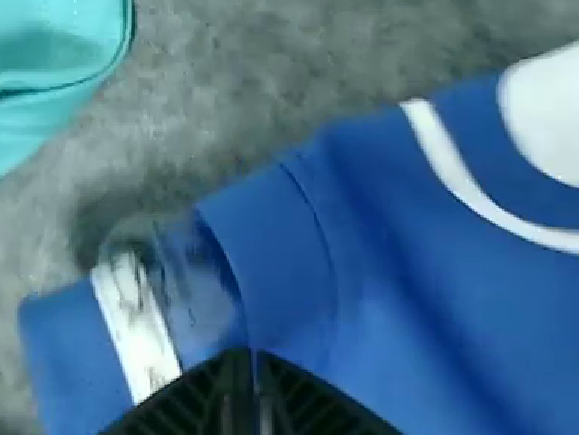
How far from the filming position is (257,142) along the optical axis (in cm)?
15.7

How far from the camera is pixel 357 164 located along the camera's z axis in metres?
0.134

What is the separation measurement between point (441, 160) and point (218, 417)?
0.217ft

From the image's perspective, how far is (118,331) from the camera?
0.441 ft

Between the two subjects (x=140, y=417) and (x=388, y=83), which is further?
(x=388, y=83)

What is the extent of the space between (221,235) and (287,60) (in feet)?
0.161

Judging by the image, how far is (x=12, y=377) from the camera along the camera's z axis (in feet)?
0.559

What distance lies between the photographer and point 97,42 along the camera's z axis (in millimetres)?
148

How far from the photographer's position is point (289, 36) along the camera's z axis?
6.00 inches

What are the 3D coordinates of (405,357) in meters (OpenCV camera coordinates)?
(0.023, 0.028, 0.135)

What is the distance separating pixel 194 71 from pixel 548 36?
0.077m

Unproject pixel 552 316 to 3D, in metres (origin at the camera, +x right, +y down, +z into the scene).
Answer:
(0.052, 0.020, 0.134)

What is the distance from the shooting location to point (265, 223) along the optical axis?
0.420 feet

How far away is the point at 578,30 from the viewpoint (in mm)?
148

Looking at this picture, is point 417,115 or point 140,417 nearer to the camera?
point 140,417

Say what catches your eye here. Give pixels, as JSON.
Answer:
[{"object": "collar", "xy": [260, 265]}]
